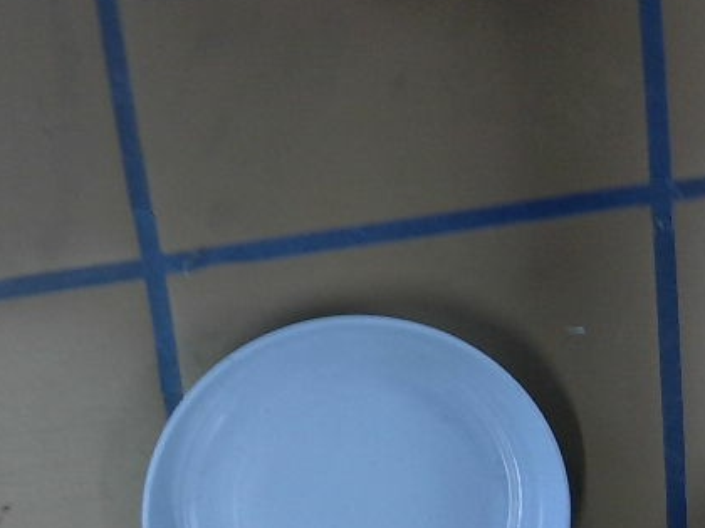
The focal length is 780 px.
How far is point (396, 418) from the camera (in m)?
0.380
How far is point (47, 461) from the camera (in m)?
0.390
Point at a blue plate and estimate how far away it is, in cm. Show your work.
Location: (356, 518)
Endpoints: (143, 517), (568, 517)
Size in the image = 568 − 143 = 425 px
Physical size ≈ 20.2 cm
Depth = focal length × physical size / size in the image = 780 × 20.2 / 425 = 37.1 cm
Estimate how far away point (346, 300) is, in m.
0.373
